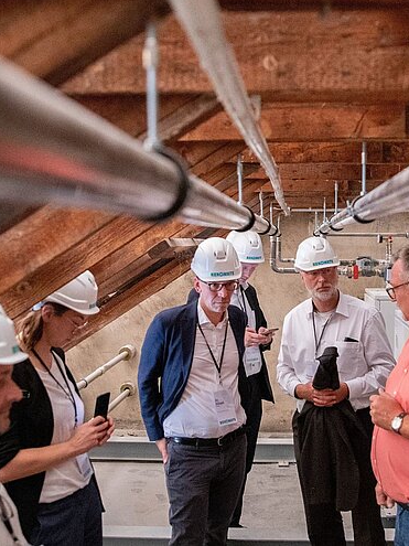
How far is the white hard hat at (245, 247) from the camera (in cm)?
462.5
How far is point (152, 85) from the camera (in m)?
1.030
